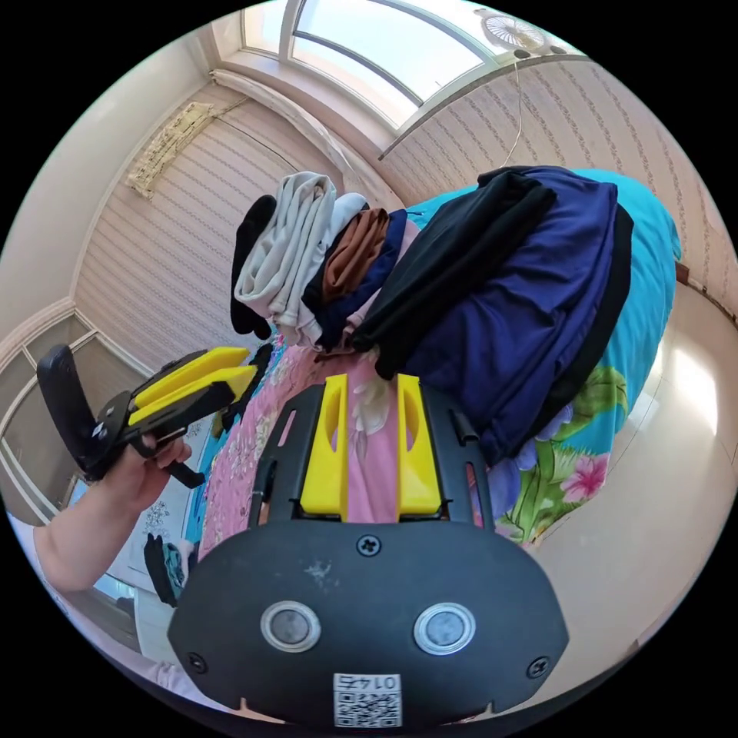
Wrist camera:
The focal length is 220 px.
Taking the surface at (520, 532) as the reference, how far behind it is the surface at (210, 463) in depth in millimetres? Roughly is fine. Digits only.
1036
camera to the surface at (540, 430) longer than camera to the surface at (199, 331)?
No
What's the distance to the surface at (327, 317) from the camera position in millimetres? Roughly is fine. Digits only.
326
Is the surface at (254, 207) less than 170 millimetres out from the lens?
No
What distance is the surface at (491, 344) from the camera at in millimetres? Roughly is fine. Digits only.
146
